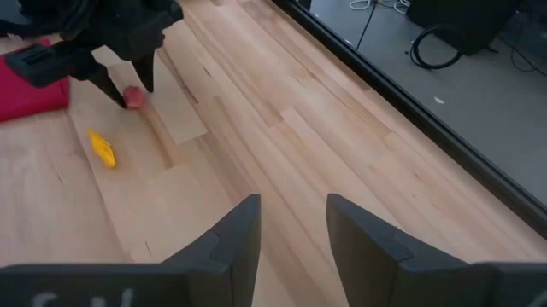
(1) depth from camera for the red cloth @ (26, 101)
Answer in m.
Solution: The camera is 0.335 m from the red cloth.
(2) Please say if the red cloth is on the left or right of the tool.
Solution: Left for the red cloth.
